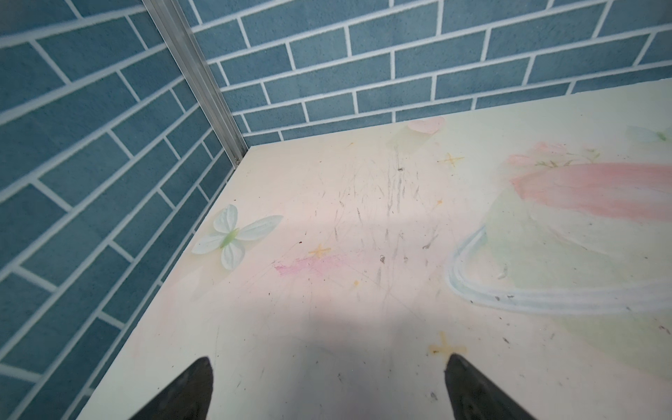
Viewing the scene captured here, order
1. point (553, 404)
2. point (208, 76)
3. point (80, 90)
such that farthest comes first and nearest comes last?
point (208, 76) → point (80, 90) → point (553, 404)

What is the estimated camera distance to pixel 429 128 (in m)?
0.355

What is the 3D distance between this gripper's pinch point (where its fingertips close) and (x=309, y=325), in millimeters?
111

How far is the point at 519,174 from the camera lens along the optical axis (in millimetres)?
256

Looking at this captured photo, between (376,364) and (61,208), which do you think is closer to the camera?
(376,364)

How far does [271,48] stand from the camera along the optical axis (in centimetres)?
37.4

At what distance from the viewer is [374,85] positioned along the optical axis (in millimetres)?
388

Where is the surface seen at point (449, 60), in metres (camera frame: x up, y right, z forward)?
(0.235, 0.182, 0.348)

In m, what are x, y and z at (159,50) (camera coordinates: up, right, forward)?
(0.250, -0.249, 0.350)

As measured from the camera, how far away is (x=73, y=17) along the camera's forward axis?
0.257m

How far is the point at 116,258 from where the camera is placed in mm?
284

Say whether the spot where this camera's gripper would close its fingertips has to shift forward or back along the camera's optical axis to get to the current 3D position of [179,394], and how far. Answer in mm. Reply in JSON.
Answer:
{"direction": "back", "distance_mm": 21}

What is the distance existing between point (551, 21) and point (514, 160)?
0.193 m

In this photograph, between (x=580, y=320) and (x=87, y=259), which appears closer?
(x=580, y=320)

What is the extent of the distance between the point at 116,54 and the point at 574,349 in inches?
20.64

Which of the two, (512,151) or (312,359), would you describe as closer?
(312,359)

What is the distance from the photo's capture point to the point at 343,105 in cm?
41.9

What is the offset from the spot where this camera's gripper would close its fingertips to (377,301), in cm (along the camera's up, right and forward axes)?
(-0.6, 4.4, 10.6)

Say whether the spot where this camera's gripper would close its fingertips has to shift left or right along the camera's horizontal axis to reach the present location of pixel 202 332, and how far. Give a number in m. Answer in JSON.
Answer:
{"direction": "left", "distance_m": 0.116}

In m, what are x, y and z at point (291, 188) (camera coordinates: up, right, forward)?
(0.054, -0.051, 0.338)

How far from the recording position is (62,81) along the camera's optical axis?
24.4 cm

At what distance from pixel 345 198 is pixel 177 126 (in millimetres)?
297

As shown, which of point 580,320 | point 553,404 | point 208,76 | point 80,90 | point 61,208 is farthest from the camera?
point 208,76

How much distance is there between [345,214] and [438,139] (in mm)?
177

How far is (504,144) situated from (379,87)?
0.671 feet

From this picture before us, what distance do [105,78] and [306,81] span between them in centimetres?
26.7

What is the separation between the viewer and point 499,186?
0.825 feet
